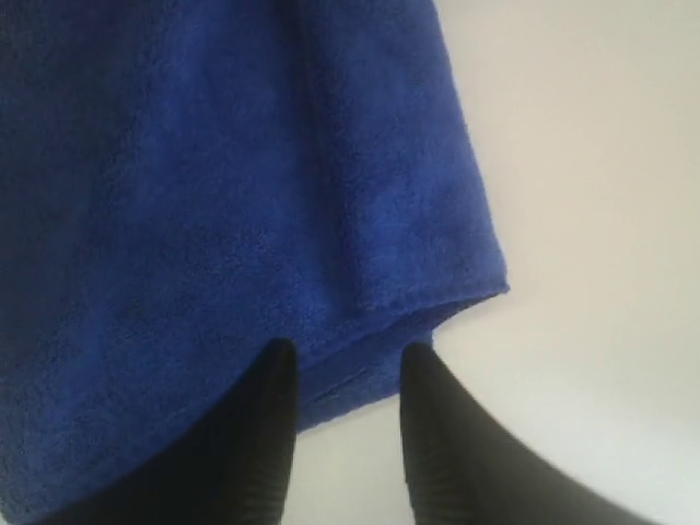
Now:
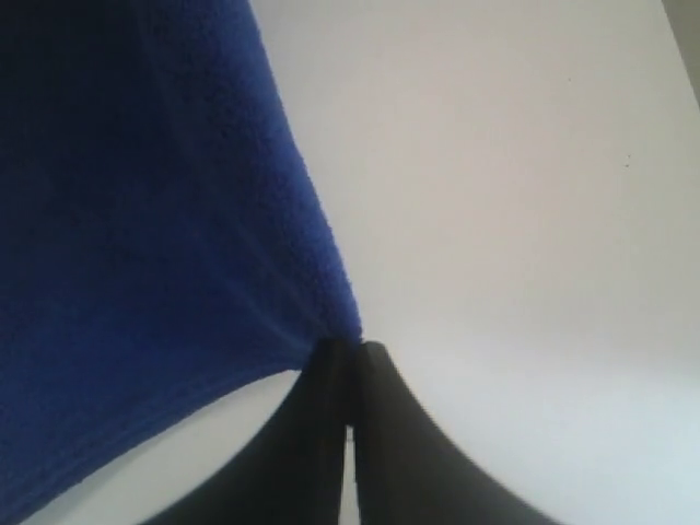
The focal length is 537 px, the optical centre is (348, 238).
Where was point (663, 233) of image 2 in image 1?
out of view
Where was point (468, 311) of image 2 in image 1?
[582, 419]
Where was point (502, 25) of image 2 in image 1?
[694, 55]
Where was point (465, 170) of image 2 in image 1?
[609, 237]
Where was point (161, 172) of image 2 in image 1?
[219, 203]
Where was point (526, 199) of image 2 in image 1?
[690, 285]
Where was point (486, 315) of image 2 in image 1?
[606, 428]
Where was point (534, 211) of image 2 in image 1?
[699, 302]
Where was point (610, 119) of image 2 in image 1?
out of view
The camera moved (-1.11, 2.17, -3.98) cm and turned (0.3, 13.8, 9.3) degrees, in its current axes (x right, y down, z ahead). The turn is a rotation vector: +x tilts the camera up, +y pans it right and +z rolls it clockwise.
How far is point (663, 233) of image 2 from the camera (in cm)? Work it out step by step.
In image 1: out of view, so can't triangulate
Depth by eye ≈ 33.0 cm
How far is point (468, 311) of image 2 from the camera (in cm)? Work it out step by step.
In image 1: (582, 419)
Lens distortion: small
Without the rotation = (582, 419) rotated by (-0.3, -13.8, -9.3) degrees = (465, 381)
Shift in y = 381 - 311 = 70 px
Pixels from centre = 381 - 238 = 143 px
Depth = (focal length · move down - pixels from centre · move ahead) / shift = (537 · 2.17 - 143 · (-3.98)) / 70 = (1165.29 - (-569.14)) / 70 = 1734.43 / 70 = 24.8 cm
